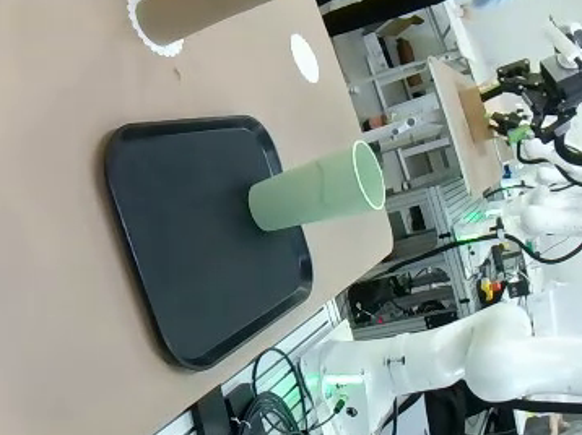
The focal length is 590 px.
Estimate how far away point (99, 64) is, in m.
0.568
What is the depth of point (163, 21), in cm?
63.1
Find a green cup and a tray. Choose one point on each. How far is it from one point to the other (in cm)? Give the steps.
Green cup: pixel (343, 184), depth ≈ 67.5 cm
Tray: pixel (220, 278), depth ≈ 67.0 cm
Offset in the image plane ≈ 18.1 cm
Depth offset = 67.5 - 67.0 = 0.5 cm
Total distance = √(offset in the image plane² + depth offset²) = √(18.1² + 0.5²) = 18.1 cm
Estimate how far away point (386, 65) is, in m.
4.277
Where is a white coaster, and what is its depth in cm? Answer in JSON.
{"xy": [166, 51], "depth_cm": 66.6}
